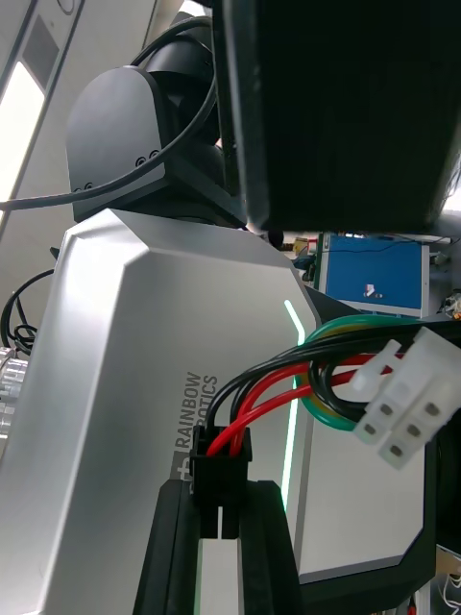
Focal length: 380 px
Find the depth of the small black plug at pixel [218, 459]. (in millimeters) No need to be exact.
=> 85 mm
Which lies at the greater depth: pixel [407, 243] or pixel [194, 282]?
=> pixel [407, 243]
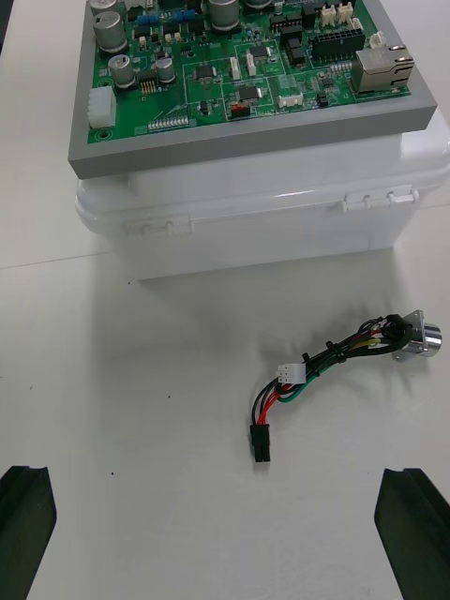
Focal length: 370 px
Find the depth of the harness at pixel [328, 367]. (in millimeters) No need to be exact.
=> 271 mm
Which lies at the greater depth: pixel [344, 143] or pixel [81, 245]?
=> pixel [81, 245]
